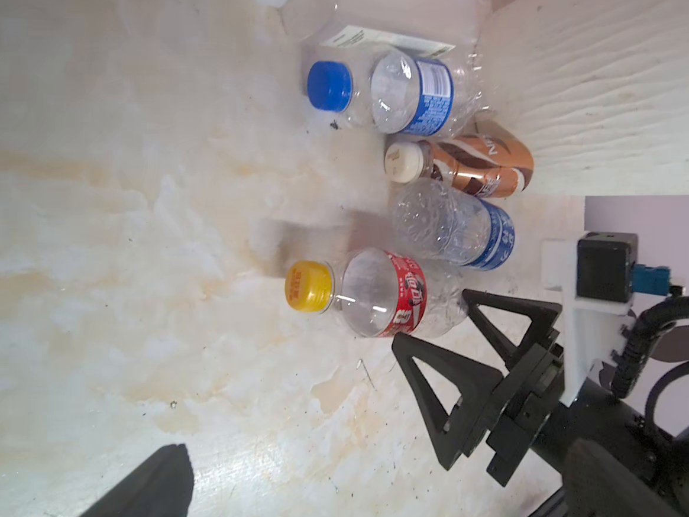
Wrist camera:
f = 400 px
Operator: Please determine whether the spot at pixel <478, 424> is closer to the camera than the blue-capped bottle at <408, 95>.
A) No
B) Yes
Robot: B
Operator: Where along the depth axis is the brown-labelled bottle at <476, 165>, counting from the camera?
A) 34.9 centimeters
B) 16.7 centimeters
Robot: A
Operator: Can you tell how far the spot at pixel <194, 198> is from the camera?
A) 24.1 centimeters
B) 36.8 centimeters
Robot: A
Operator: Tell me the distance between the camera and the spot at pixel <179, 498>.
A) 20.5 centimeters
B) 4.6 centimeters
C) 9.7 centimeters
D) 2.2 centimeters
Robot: C
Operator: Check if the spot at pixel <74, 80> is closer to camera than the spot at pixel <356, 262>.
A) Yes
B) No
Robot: A
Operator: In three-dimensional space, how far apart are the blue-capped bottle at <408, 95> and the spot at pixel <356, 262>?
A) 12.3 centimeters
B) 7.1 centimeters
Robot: A
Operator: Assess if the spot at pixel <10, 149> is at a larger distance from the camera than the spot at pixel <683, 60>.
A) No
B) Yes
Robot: A
